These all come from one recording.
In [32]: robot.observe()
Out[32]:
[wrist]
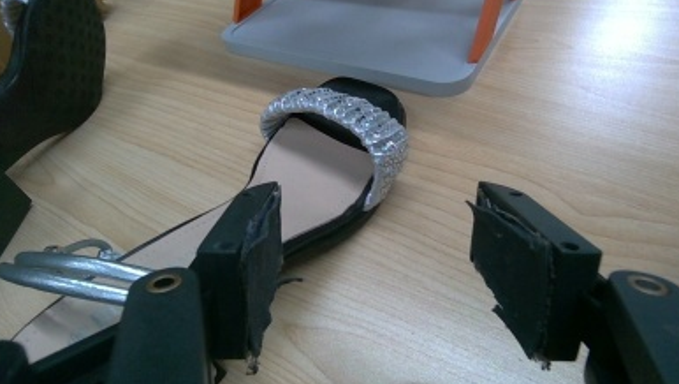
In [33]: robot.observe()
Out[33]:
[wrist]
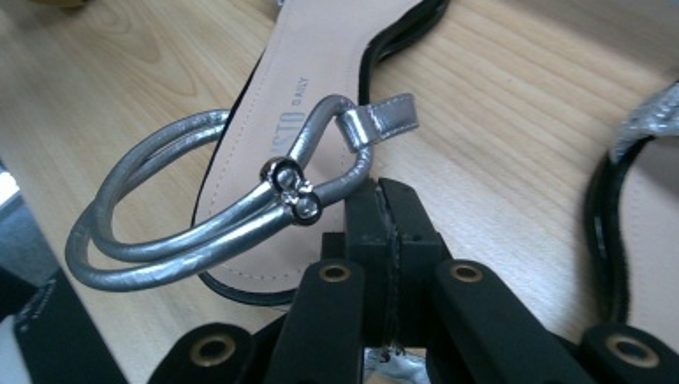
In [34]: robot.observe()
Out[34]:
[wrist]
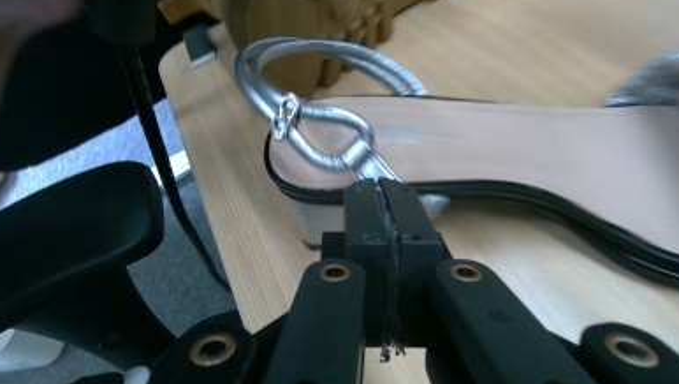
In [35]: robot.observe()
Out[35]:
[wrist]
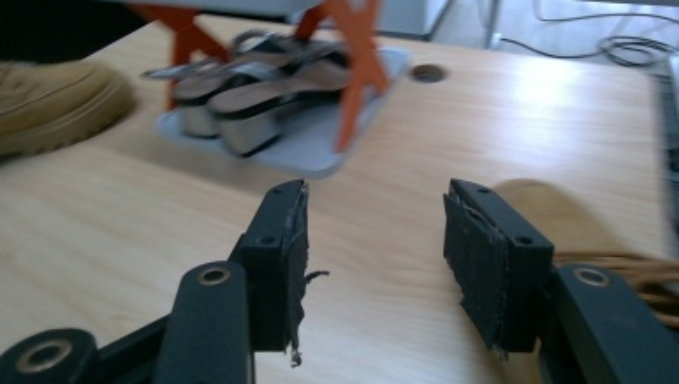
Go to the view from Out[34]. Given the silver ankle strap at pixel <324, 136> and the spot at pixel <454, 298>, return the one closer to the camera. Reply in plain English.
The spot at pixel <454, 298>, by the look of it.
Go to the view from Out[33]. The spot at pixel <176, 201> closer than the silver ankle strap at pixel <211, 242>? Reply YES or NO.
NO
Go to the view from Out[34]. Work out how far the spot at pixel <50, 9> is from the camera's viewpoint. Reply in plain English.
About 6.1 inches.
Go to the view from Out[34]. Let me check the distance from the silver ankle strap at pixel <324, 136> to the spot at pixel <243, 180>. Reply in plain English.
Estimated: 3.9 inches.
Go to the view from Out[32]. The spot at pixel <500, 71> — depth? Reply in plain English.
It's about 11.1 inches away.
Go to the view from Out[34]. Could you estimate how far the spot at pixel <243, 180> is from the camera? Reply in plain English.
Depth: 8.7 inches.
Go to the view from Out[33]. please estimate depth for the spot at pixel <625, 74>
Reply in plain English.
6.5 inches or so.
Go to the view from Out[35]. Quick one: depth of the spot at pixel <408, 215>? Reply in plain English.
Close to 13.2 inches.
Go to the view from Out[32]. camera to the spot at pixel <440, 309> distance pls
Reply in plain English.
6.8 inches or so.
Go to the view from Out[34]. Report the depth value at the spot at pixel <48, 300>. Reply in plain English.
Around 9.6 inches.
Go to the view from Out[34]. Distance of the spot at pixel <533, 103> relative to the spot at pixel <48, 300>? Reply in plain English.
Roughly 12.5 inches.
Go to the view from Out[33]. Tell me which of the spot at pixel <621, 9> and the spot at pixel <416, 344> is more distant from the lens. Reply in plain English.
The spot at pixel <621, 9> is the farther one.
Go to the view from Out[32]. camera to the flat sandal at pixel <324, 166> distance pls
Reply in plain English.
Approximately 8.6 inches.
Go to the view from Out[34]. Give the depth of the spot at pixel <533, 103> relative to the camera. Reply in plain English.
Its depth is about 8.1 inches.
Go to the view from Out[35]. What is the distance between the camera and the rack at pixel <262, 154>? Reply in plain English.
It's roughly 15.6 inches from the lens.
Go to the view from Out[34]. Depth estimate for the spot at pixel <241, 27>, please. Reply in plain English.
Maybe 8.1 inches.
